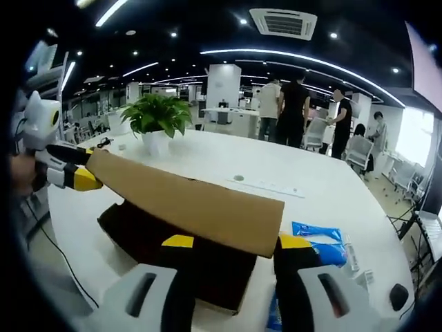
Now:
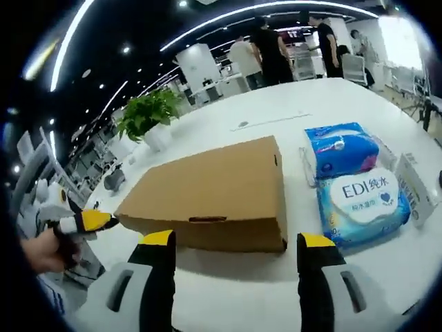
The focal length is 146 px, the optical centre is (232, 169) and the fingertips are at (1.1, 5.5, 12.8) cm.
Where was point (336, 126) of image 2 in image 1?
[320, 229]
